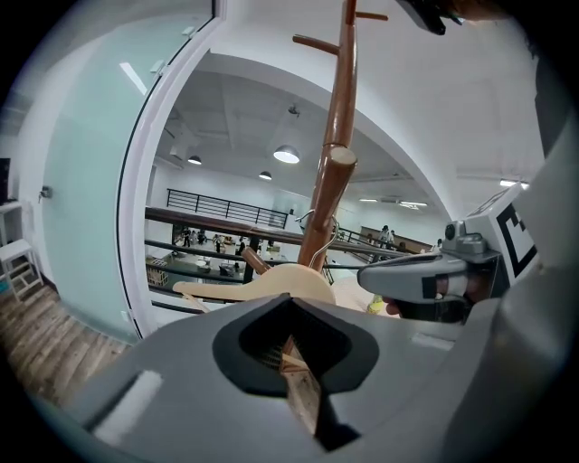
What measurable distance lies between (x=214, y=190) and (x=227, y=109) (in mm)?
4062

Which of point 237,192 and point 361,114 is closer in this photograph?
point 361,114

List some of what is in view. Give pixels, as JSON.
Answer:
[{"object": "frosted glass wall", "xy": [91, 182]}]

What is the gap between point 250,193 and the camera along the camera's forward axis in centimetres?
673.5

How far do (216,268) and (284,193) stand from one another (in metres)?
5.330

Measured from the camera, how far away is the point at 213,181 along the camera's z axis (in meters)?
6.089

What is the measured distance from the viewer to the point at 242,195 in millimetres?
6646

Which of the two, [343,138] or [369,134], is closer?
[343,138]

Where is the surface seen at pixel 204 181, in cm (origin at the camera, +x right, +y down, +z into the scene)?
(-420.8, -239.6, 594.5)

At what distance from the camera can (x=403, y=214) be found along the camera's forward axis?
572.6 cm

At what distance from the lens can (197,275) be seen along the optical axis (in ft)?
2.872

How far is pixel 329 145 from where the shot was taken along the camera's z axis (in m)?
0.140

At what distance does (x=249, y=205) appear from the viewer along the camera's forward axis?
267.30 inches

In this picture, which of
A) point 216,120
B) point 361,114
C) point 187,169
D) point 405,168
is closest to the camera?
point 361,114

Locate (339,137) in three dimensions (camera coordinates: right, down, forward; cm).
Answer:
(6.0, -10.8, 13.7)

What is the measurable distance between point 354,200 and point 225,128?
23.690 feet

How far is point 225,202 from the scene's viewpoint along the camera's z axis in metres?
6.519

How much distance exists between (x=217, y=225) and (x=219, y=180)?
21.568 ft
